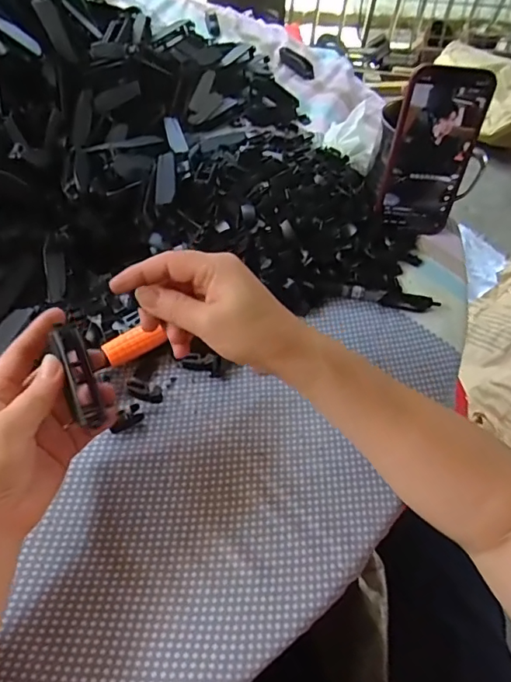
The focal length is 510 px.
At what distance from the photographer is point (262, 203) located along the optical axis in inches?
19.10

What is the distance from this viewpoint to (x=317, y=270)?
1.561ft

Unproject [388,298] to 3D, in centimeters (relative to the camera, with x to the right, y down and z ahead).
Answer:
(12.6, -4.0, 48.2)

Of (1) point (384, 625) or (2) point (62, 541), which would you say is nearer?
(2) point (62, 541)

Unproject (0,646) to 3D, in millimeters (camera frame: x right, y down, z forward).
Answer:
(-148, 177, 295)

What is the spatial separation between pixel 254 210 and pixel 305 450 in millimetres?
232

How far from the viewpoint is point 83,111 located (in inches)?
20.95

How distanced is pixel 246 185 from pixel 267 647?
0.40 metres

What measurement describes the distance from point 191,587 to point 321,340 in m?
0.18

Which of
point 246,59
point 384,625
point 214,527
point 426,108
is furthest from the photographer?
point 246,59

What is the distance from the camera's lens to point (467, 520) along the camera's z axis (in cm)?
33.4

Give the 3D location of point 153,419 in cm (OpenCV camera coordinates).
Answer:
(-7.9, 6.0, 39.2)

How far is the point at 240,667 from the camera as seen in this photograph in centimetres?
30.3

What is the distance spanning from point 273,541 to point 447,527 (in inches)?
4.73

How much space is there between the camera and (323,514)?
14.10 inches

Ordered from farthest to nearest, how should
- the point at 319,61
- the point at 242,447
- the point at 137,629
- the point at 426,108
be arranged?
the point at 319,61 > the point at 426,108 > the point at 242,447 > the point at 137,629

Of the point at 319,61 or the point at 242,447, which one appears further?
the point at 319,61

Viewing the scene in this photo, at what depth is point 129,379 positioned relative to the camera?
0.41 meters

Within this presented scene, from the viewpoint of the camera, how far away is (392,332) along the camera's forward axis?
468 mm

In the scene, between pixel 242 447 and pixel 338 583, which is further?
pixel 242 447

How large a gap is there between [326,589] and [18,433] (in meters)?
0.21

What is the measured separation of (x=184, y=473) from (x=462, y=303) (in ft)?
1.02

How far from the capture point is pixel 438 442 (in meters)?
0.34
